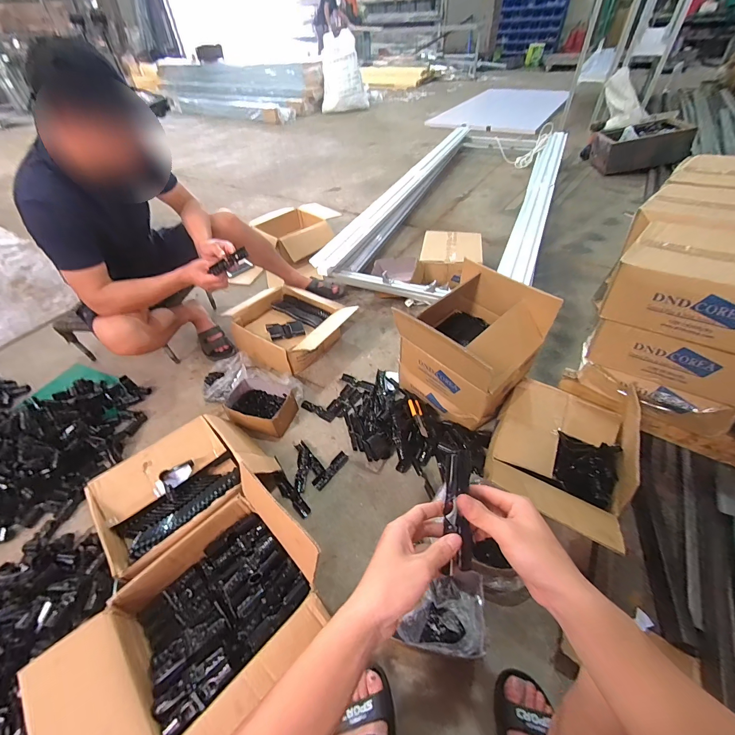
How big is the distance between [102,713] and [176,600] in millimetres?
196

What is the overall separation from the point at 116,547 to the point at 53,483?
379mm

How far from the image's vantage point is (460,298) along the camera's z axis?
3.517ft

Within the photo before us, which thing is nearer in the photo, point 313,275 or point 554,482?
point 554,482

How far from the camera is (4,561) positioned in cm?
83.4

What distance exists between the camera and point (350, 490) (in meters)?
0.946

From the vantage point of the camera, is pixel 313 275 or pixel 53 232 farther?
pixel 313 275

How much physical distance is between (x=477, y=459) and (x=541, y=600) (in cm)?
63.4

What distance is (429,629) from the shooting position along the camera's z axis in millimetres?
720

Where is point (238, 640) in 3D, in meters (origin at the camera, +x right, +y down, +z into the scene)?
(-0.239, 0.506, 0.620)

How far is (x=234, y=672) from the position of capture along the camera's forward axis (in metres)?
0.584

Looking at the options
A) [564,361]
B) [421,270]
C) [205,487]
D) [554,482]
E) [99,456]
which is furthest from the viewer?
[421,270]

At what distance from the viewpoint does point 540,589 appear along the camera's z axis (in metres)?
0.331

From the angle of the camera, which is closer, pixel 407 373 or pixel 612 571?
pixel 612 571

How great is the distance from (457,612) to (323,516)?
1.253 feet

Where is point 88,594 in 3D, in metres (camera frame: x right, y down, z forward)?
(-0.606, 0.494, 0.728)

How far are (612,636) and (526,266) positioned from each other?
4.104 feet

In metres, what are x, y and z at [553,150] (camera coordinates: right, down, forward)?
(1.201, -1.401, 2.163)

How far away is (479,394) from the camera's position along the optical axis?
0.850m

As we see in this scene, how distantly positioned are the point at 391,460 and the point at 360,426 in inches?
5.52

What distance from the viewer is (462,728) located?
613 mm

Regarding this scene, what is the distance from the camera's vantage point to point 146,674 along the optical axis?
24.79 inches

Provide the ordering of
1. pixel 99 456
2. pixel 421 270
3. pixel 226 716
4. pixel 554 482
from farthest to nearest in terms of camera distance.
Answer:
pixel 421 270 > pixel 99 456 > pixel 554 482 > pixel 226 716
